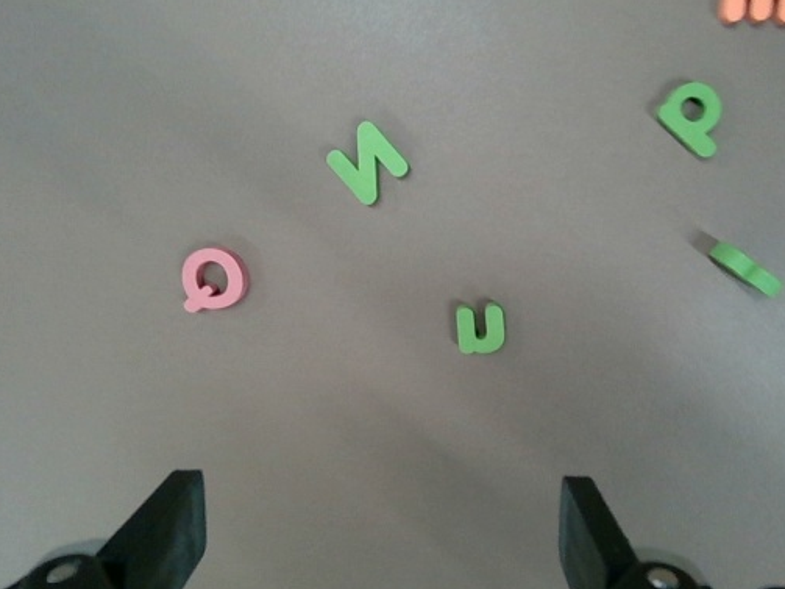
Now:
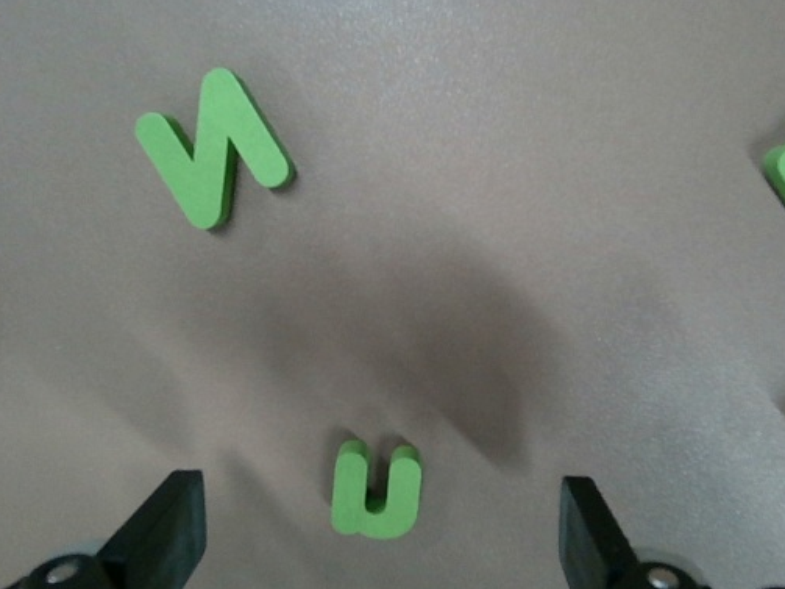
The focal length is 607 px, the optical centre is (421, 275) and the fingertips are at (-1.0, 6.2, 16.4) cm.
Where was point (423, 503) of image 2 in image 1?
[507, 328]
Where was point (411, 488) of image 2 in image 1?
[498, 322]
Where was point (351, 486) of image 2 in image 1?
[467, 326]
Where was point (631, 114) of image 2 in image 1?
[579, 102]
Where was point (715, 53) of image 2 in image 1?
[617, 61]
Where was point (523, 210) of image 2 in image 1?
[532, 163]
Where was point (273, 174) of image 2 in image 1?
[400, 170]
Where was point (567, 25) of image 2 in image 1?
[536, 61]
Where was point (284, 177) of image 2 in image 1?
[405, 171]
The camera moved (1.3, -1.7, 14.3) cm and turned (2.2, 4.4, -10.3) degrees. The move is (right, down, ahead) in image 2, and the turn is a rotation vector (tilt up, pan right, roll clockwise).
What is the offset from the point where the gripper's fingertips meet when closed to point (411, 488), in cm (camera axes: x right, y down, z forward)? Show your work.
Same point in image 1: (498, 322)
Lens distortion: small
With the camera's turn undone = (498, 322) rotated by (-2.2, -4.4, 10.3) degrees = (440, 354)
Parallax in y = 354 - 488 = -134 px
Pixels from centre = 354 - 275 = 79 px
Depth = (focal length * move down - pixels from centre * move ahead) / parallax = (607 * (-1.7) - 79 * 14.3) / (-134) = (-1031.9 - 1129.7) / (-134) = -2161.6 / (-134) = 16.1 cm
Right of the camera = (x - centre x) * depth / focal length = (411 - 421) * 16.1 / 607 = -0.3 cm
Down from the camera = (y - centre y) * depth / focal length = (488 - 275) * 16.1 / 607 = 5.6 cm
From the fingertips = (right, down, depth) - fingertips = (-0.3, 5.6, 16.1) - (-1.0, 6.2, 16.4) = (0.7, -0.6, -0.3) cm
Is that point where the fingertips would close? yes
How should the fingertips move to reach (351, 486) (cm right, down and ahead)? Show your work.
Same point in image 1: (467, 326)
Lens distortion: small
With the camera's turn undone = (467, 326) rotated by (-2.2, -4.4, 10.3) degrees = (409, 353)
Parallax in y = 353 - 486 = -133 px
Pixels from centre = 353 - 275 = 78 px
Depth = (focal length * move down - pixels from centre * move ahead) / parallax = (607 * (-1.7) - 78 * 14.3) / (-133) = (-1031.9 - 1115.4) / (-133) = -2147.3 / (-133) = 16.1 cm
Right of the camera = (x - centre x) * depth / focal length = (351 - 421) * 16.1 / 607 = -1.9 cm
Down from the camera = (y - centre y) * depth / focal length = (486 - 275) * 16.1 / 607 = 5.6 cm
From the fingertips = (right, down, depth) - fingertips = (-1.9, 5.6, 16.1) - (-1.0, 6.2, 16.4) = (-0.9, -0.6, -0.3) cm
Is that point where the fingertips would close? yes
